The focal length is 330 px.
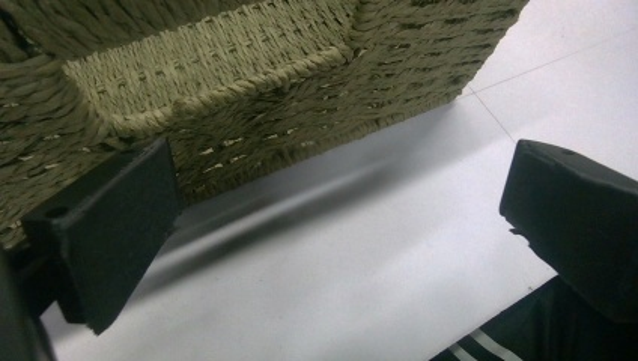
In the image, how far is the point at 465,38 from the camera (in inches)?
5.63

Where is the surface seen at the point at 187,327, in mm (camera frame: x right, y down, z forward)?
(-54, 60, 133)

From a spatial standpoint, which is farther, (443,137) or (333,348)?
(443,137)

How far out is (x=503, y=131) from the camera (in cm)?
19.3

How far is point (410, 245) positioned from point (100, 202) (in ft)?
0.434

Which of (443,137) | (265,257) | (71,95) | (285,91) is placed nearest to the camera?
(71,95)

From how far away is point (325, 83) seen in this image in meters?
0.126

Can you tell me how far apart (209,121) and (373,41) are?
0.063 metres

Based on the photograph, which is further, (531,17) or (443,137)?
(531,17)

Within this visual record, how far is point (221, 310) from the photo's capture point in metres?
0.137

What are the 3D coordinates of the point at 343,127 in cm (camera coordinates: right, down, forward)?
(1.2, -2.7, 16.2)

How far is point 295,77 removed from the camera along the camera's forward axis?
4.39 inches

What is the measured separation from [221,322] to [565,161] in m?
0.130

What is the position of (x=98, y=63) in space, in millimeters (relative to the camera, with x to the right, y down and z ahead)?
(-121, -64, 178)

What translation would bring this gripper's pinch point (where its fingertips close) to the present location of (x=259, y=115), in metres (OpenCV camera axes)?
(-0.028, -0.021, 0.019)

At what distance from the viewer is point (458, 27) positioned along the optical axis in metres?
0.134

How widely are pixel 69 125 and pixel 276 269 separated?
0.095 metres

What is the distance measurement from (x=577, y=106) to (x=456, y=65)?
0.109 m

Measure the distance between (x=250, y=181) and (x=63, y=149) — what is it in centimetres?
8.2

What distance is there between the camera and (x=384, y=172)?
0.173 meters

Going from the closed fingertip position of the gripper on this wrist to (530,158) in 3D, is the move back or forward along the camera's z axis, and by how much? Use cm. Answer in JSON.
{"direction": "back", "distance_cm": 3.0}

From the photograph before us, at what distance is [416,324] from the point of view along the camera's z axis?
5.59 inches

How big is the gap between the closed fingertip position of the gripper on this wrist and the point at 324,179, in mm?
60

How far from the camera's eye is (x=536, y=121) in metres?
0.199

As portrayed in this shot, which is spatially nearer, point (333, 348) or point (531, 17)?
point (333, 348)

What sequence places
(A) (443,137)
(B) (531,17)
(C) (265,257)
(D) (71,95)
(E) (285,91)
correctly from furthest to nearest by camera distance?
(B) (531,17)
(A) (443,137)
(C) (265,257)
(E) (285,91)
(D) (71,95)

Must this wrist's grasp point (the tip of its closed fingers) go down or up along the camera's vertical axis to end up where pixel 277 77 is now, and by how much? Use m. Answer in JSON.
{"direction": "up", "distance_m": 0.029}
